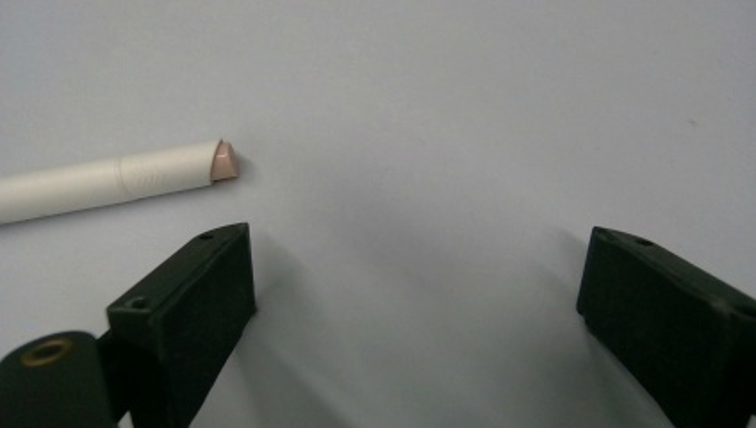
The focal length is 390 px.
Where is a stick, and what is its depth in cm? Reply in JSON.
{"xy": [107, 182], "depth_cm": 10.4}
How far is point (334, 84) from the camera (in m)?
0.14
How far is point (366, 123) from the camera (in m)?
0.13
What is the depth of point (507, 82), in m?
0.14
